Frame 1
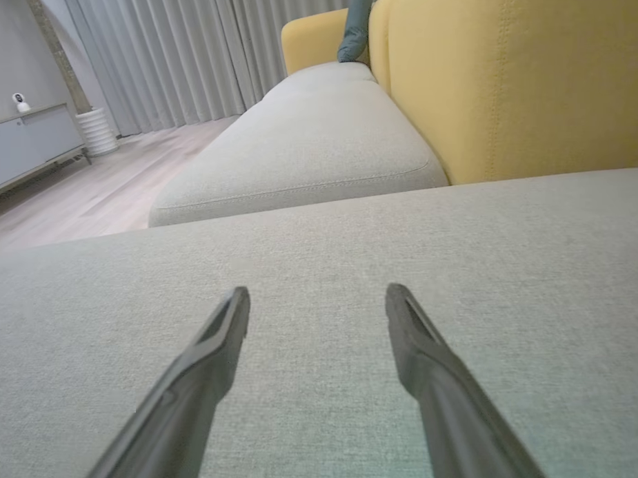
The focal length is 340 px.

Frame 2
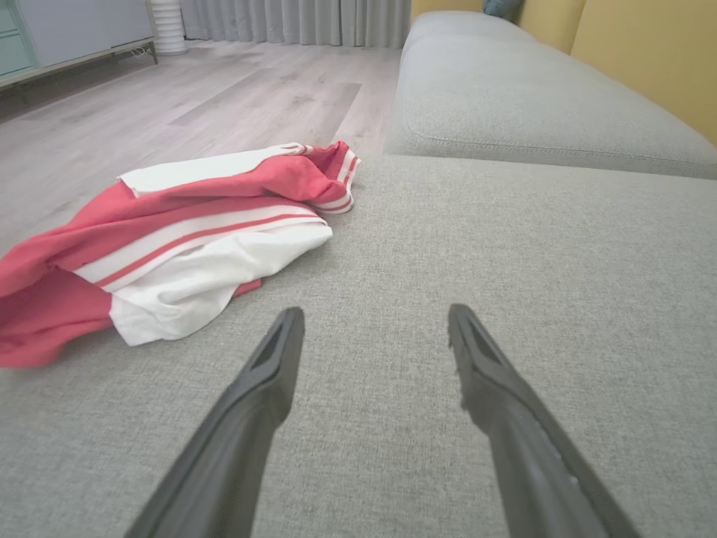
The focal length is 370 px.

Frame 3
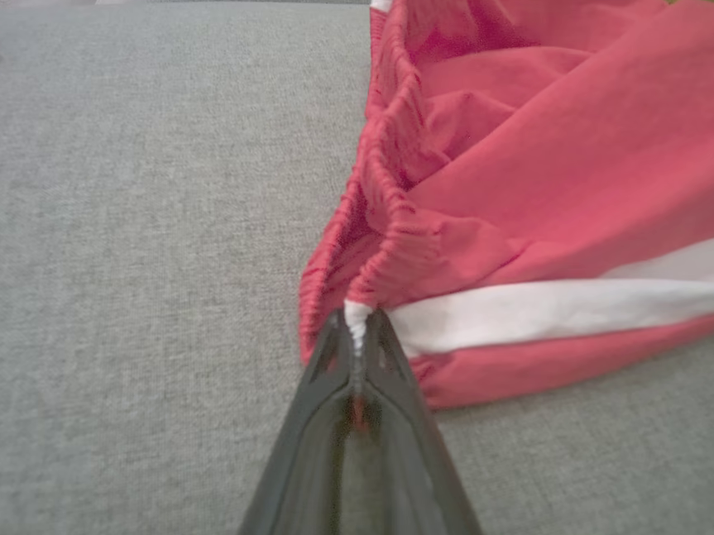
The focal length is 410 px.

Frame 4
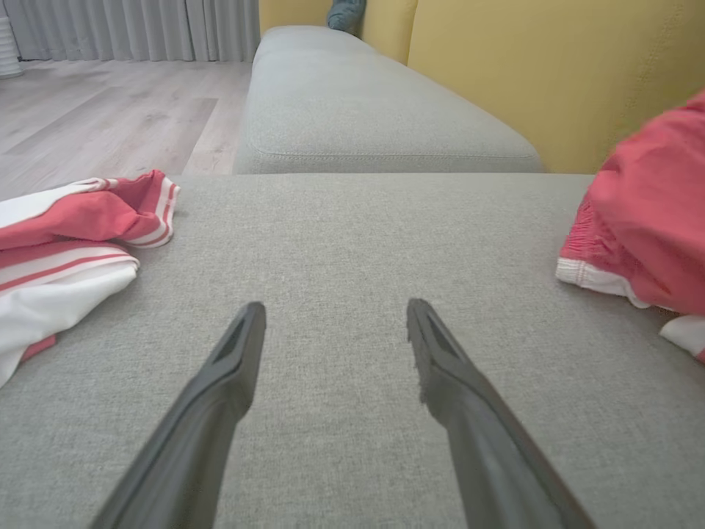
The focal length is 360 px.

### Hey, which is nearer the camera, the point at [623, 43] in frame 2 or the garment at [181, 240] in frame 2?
garment at [181, 240] in frame 2

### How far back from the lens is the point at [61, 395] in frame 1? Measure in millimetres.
200

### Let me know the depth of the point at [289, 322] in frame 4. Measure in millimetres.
213

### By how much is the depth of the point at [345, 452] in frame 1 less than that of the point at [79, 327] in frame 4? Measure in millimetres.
53

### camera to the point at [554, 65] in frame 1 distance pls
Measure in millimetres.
421

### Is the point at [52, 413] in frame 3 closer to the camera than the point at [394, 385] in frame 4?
Yes.

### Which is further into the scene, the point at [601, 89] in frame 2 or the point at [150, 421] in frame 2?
point at [601, 89] in frame 2

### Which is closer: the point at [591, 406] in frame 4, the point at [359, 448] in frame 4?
point at [359, 448] in frame 4

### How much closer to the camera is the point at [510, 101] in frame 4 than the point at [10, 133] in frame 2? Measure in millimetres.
710

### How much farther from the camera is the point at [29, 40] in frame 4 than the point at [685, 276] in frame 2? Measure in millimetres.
2580

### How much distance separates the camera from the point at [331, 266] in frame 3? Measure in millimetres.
109

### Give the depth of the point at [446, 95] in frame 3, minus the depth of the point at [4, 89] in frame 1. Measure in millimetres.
-2351

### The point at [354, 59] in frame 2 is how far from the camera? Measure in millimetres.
2882

